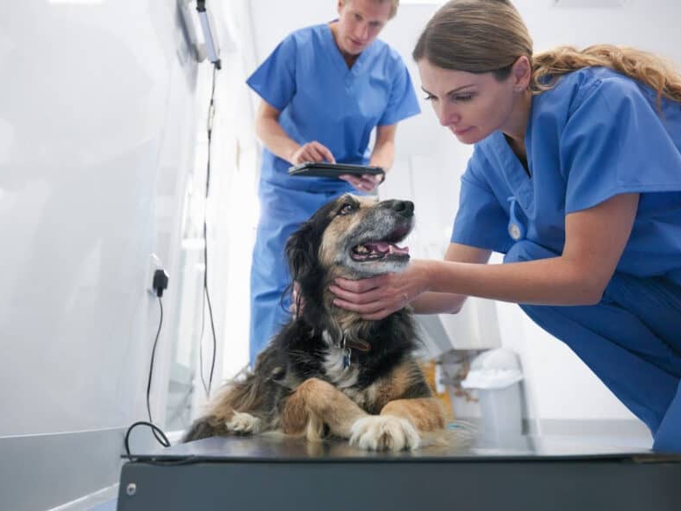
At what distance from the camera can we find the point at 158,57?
78.7 inches

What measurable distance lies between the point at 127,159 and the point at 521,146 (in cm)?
125

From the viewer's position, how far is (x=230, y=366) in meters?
4.65

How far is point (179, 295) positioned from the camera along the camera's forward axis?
263 cm

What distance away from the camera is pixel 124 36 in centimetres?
162

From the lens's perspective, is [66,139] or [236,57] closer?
[66,139]

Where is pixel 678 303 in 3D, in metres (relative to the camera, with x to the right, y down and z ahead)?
(0.88, 0.13, 1.42)

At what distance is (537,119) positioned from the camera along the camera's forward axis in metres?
1.34

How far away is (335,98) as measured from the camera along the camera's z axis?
2311mm

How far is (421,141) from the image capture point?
265 inches

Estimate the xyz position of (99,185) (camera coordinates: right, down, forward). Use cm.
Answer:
(-70, -21, 147)

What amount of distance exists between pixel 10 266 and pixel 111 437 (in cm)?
88

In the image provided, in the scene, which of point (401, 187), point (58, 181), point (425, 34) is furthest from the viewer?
point (401, 187)

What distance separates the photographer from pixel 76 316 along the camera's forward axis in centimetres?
133

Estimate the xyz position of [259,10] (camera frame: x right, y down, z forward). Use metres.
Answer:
(-0.67, -2.01, 4.22)

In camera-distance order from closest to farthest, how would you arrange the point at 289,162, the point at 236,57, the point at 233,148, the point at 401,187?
the point at 289,162
the point at 236,57
the point at 233,148
the point at 401,187

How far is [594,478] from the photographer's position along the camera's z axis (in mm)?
669

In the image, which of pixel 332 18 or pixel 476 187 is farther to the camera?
pixel 332 18

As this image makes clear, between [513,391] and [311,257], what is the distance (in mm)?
3745

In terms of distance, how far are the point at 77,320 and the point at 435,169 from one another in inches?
242

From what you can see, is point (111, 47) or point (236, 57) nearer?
point (111, 47)

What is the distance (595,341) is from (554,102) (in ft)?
2.47

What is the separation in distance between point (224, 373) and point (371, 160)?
2595mm
